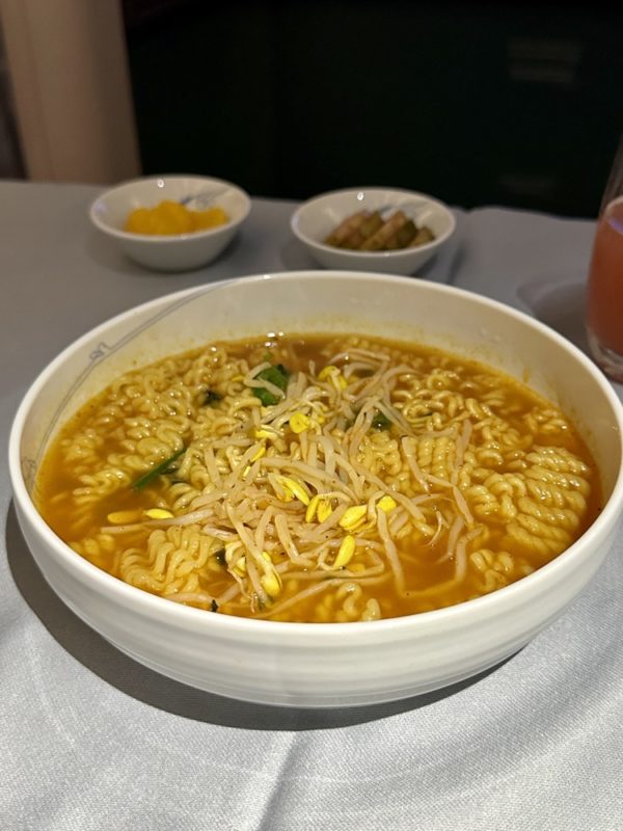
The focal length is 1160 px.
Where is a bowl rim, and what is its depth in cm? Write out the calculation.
Location: (373, 253)
Endpoints: (290, 224), (456, 226)
Size in pixels = sqrt((456 - 290)^2 + (226 - 224)^2) = 166 px
Real size: about 7.9 cm
Distance from the camera = focal length * real size / size in pixels = 1160 * 7.9 / 166 = 55.2 cm
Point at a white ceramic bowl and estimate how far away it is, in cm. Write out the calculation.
Location: (371, 200)
Endpoints: (290, 225), (454, 230)
Size in pixels = sqrt((454 - 290)^2 + (230 - 225)^2) = 164 px
Real size: about 8.2 cm
Distance from the camera = focal length * real size / size in pixels = 1160 * 8.2 / 164 = 58.0 cm
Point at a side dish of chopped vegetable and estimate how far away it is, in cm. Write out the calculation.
Location: (378, 233)
Endpoints: (329, 234), (432, 232)
Size in pixels = sqrt((432 - 329)^2 + (234 - 232)^2) = 103 px
Real size: about 5.1 cm
Distance from the camera = focal length * real size / size in pixels = 1160 * 5.1 / 103 = 57.4 cm
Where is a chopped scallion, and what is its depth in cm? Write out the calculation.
Location: (157, 471)
Endpoints: (134, 488), (185, 449)
Size in pixels = sqrt((185 - 134)^2 + (488 - 449)^2) = 64 px
Real size: about 2.4 cm
Distance from the camera = focal length * real size / size in pixels = 1160 * 2.4 / 64 = 43.5 cm
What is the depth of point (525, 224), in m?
0.606
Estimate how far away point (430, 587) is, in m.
0.392
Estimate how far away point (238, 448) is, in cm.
43.0
